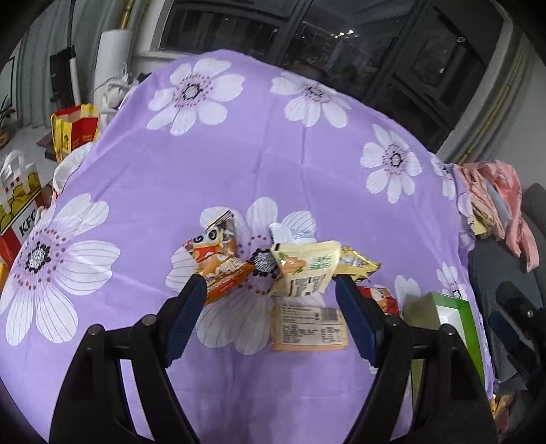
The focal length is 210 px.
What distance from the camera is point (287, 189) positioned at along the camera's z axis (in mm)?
416

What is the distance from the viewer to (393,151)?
0.521m

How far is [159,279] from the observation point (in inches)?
8.33

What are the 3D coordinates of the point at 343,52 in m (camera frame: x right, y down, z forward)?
(0.378, -0.932, 0.807)

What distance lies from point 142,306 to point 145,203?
156 millimetres

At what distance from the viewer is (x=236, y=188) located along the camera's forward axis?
0.366 metres

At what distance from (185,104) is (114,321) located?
0.478m

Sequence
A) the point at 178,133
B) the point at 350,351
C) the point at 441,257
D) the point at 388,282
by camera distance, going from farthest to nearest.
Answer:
the point at 441,257, the point at 178,133, the point at 388,282, the point at 350,351

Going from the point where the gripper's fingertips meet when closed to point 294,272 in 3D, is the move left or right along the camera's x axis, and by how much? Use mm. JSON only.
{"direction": "right", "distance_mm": 25}

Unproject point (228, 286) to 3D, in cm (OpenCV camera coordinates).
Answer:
(-4.9, 6.8, 21.6)

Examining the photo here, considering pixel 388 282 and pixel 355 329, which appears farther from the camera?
pixel 388 282

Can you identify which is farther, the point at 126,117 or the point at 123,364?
the point at 126,117

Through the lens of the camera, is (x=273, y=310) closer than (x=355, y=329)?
No

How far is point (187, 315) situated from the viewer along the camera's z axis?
0.274ft

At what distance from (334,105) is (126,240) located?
55.4 centimetres

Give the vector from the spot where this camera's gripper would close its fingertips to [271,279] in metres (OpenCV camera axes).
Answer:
(-0.003, 0.040, 0.144)

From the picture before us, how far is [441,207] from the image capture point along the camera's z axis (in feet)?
1.804

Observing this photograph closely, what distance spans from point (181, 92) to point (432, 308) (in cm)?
69.6

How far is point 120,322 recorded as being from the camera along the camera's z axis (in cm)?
15.8

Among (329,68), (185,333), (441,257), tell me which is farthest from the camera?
(329,68)

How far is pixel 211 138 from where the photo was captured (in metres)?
0.428

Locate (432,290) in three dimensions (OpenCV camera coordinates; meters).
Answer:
(0.390, 0.164, 0.387)

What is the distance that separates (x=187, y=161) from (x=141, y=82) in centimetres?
32.0

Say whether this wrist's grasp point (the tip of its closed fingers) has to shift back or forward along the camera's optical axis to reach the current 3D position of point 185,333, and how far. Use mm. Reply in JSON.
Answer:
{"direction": "back", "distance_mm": 53}

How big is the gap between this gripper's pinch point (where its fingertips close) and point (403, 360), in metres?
0.093

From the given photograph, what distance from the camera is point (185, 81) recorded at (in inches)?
16.00

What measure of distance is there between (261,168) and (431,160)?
60.5 centimetres
